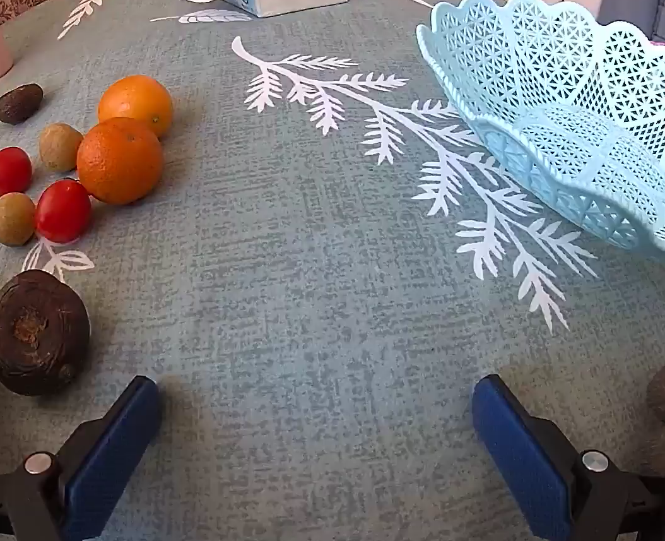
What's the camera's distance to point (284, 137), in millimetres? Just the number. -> 179
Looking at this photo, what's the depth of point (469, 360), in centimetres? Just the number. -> 11.8
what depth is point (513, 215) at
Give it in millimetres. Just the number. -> 156
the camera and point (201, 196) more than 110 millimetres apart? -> yes
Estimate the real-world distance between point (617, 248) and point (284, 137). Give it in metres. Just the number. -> 0.169
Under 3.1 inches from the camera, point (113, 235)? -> no
